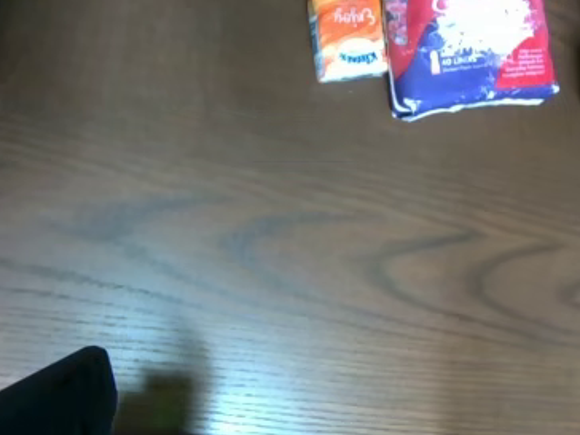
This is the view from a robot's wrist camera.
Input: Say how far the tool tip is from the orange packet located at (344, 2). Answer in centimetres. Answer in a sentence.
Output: Right now, the orange packet located at (344, 2) is 34.3 centimetres from the gripper tips.
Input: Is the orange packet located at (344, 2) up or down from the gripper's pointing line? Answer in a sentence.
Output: For pointing at the orange packet located at (344, 2), the required vertical shift in the gripper frame is up.
